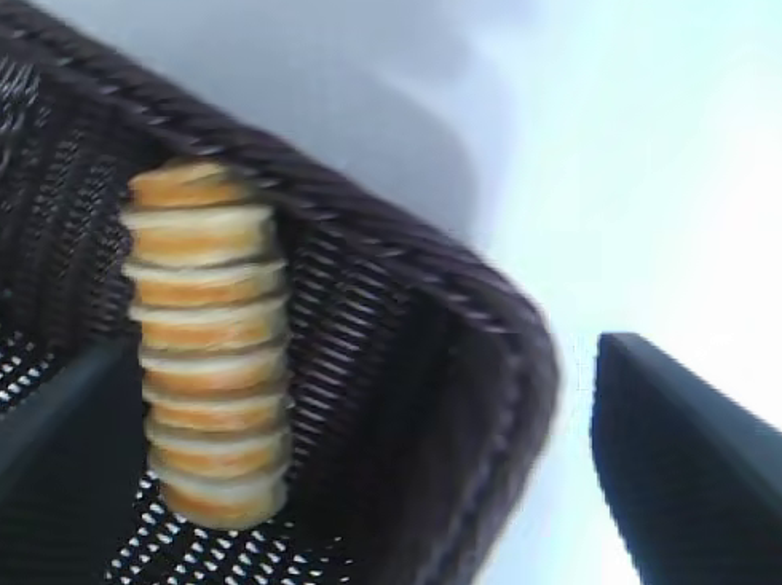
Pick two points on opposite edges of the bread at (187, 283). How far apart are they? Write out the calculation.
Actual size ≈ 5.9 cm
Edge pixels: (135, 284), (281, 283)
Apparent size = √((281 - 135)² + (284 - 283)²) = 146 px
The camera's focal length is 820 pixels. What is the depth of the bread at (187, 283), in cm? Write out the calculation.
Distance from the camera = focal length × actual size / apparent size = 820 × 5.9 / 146 = 33.1 cm
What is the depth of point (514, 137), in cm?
34.1
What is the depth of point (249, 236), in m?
0.324
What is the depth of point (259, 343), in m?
0.330
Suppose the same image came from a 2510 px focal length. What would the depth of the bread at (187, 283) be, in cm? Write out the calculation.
Distance from the camera = focal length × actual size / apparent size = 2510 × 5.9 / 146 = 101.4 cm
